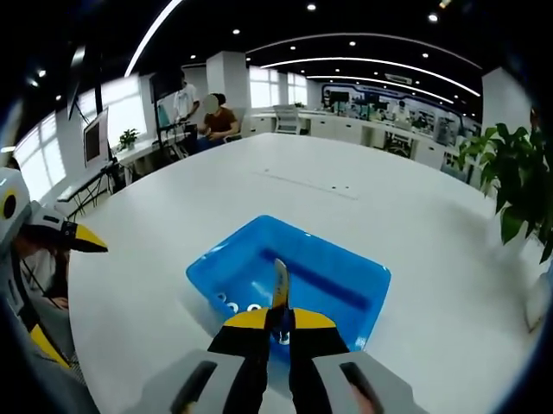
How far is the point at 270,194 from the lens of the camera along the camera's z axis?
392 mm

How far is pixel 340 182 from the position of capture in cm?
43.4

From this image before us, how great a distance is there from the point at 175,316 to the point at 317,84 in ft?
22.112

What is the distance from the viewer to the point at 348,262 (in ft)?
0.580

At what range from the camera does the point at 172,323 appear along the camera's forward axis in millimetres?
160

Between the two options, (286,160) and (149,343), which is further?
(286,160)

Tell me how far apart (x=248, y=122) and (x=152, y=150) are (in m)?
1.817

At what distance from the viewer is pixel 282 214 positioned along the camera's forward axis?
332 mm

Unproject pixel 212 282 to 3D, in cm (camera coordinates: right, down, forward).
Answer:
(-7.4, 7.1, 18.4)

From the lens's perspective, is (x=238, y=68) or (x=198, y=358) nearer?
(x=198, y=358)

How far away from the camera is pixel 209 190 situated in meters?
0.427

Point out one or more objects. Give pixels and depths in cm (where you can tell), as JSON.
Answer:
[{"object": "tweezers", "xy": [279, 285]}, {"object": "blue container", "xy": [341, 259], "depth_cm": 18.1}]

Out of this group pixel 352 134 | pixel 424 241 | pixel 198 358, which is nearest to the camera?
pixel 198 358

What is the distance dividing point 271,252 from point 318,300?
89 mm

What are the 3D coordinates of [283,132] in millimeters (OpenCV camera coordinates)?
(73, -1348, 2636)

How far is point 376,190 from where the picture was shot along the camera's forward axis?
15.81 inches

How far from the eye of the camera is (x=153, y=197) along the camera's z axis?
0.427 metres

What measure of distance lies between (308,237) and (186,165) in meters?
0.632
